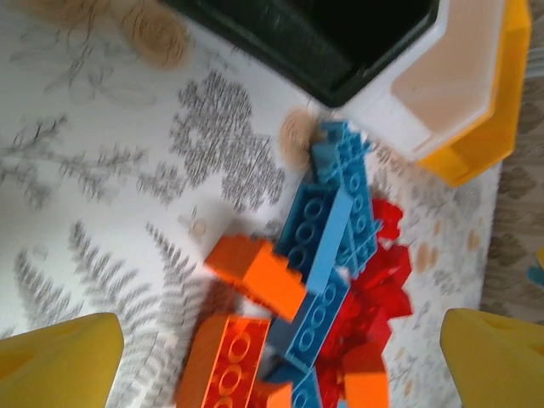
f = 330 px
I need the orange brick @ column 246, row 263 at the black bin @ column 329, row 46. Do I move it left or right in the picture?
=> Right.
To line up with the blue brick @ column 312, row 233, should the gripper slide right or left?
=> Right.
Tell me whether the black bin @ column 329, row 46 needs to go down or up in the image to reach the orange brick @ column 246, row 263.
=> Down.
In the image, should the black bin @ column 329, row 46 move up or down to reach the blue brick @ column 312, row 233?
=> Down.
